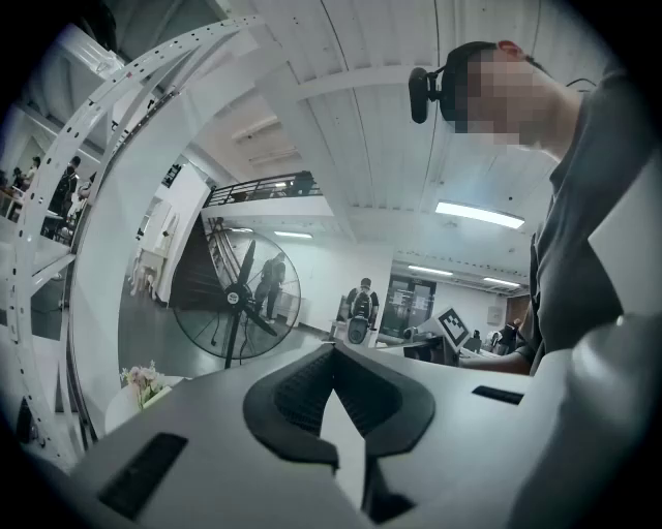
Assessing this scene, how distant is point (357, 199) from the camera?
2.500 metres

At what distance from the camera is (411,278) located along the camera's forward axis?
4.938 metres

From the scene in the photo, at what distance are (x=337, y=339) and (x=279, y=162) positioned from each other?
583.4 centimetres

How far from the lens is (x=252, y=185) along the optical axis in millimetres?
4138

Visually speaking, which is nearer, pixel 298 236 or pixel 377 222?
pixel 377 222

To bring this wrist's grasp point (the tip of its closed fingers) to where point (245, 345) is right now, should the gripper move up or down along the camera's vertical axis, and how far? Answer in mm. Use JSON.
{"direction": "down", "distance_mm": 475}

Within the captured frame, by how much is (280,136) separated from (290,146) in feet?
1.417

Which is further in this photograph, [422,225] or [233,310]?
[422,225]

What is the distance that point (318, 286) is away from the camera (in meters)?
3.648

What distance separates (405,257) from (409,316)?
209.1 cm

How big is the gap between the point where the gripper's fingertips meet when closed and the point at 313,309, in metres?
3.582

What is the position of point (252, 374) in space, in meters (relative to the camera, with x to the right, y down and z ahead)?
(-0.037, 0.053, 0.060)

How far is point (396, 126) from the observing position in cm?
115.7

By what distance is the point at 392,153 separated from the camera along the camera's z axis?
1.479m

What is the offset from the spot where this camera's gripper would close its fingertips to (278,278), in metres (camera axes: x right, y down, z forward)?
(-0.318, 0.036, 0.792)

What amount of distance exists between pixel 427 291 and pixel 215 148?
8813 mm

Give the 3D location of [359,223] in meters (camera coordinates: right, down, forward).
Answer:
(0.605, -0.843, 3.196)

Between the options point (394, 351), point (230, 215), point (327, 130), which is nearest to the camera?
point (394, 351)

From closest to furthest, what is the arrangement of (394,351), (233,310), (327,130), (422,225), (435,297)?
(394,351), (233,310), (327,130), (422,225), (435,297)

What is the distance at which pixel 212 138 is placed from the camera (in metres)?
3.656

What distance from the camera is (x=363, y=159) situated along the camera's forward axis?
168.9 cm

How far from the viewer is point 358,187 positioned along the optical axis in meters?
2.207

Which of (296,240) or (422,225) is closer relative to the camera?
(422,225)

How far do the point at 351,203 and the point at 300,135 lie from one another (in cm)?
149.9

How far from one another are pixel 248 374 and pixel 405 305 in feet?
18.148

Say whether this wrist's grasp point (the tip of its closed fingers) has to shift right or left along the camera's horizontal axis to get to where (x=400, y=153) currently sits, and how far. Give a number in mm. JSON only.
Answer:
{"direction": "right", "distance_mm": 773}

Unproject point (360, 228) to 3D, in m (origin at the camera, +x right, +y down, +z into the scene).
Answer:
(0.663, -0.777, 3.393)
